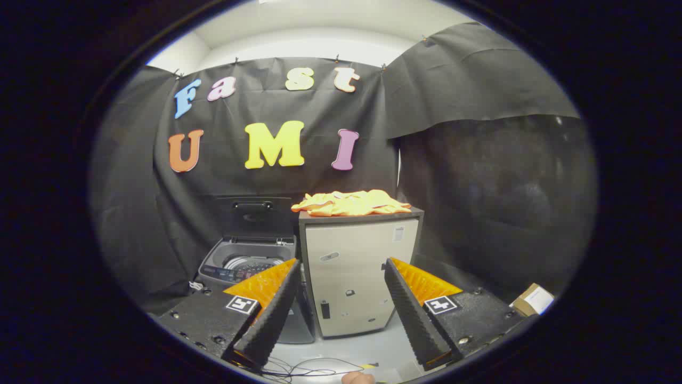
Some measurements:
The z-distance from the camera to point (374, 114) is 106 cm.
Weighing point (395, 197) against the small pale cabinet seen at (358, 272) for camera distance, the nearer is the small pale cabinet seen at (358, 272).
The offset in depth of point (376, 175) relative to the washing machine seen at (250, 266) is 48 cm.
Measured point to point, the small pale cabinet seen at (358, 272) and the washing machine seen at (250, 266) are 49 cm apart.
The range from the camera to point (322, 312) is 53 cm.
A string stretched from point (395, 197) to point (374, 114) would measure 68 cm.
